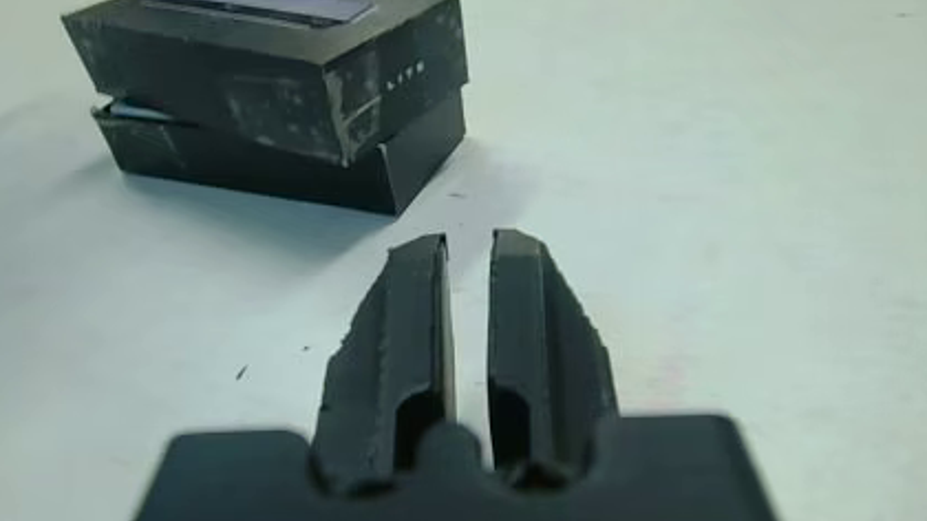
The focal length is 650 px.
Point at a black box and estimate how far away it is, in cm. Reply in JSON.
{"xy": [310, 69], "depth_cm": 15.3}
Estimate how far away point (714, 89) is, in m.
0.22
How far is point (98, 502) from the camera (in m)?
0.12
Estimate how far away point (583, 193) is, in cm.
18.2
